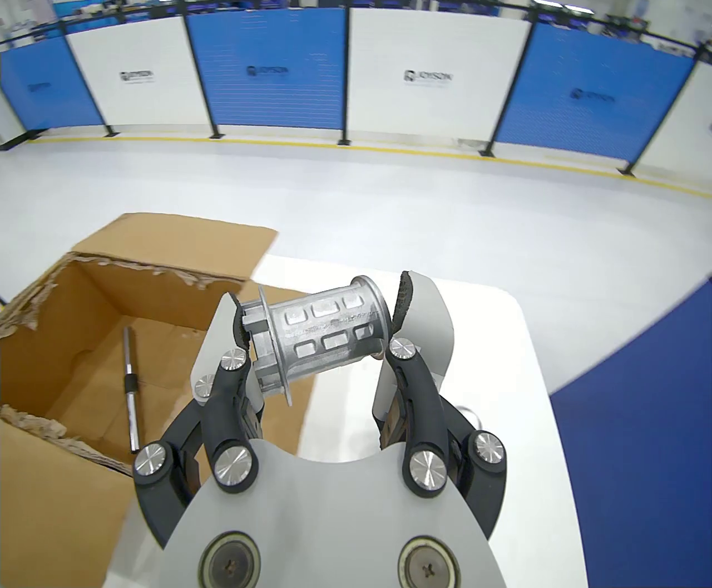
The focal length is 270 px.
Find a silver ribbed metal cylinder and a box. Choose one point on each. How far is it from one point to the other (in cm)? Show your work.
Silver ribbed metal cylinder: pixel (314, 340), depth ≈ 14.8 cm
Box: pixel (167, 245), depth ≈ 39.5 cm
Difference in the image plane ≈ 26.0 cm
Depth difference = 39.5 - 14.8 = 24.7 cm
Total distance = √(difference in the image plane² + depth difference²) = √(26.0² + 24.7²) = 35.9 cm
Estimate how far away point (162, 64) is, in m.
2.390
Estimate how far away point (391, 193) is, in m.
2.130
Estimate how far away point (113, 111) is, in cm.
277.0
